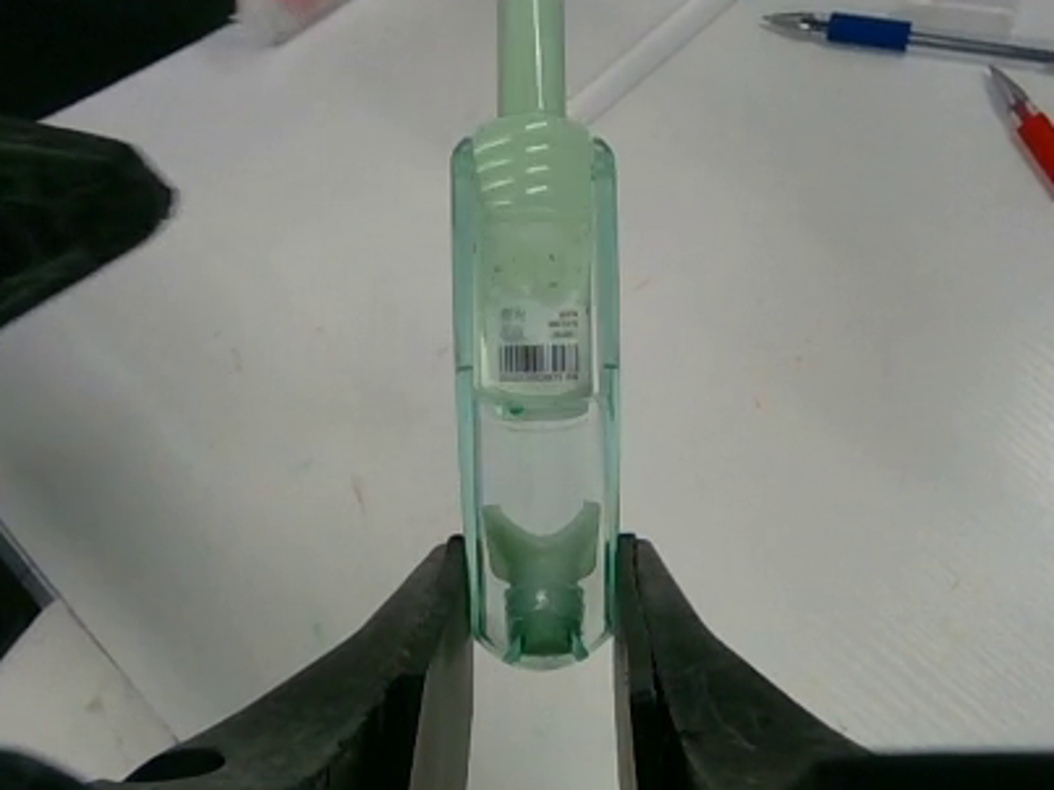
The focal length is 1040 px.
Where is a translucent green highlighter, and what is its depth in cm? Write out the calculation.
Location: (534, 218)
Edge pixels: (453, 294), (615, 290)
Size in pixels = √((615 − 453)² + (294 − 290)²) = 162 px
Actual size ≈ 2.5 cm
Depth = focal length × actual size / size in pixels = 1040 × 2.5 / 162 = 16.0 cm
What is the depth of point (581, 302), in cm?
15.8
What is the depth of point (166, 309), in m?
0.447
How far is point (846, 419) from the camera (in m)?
0.357
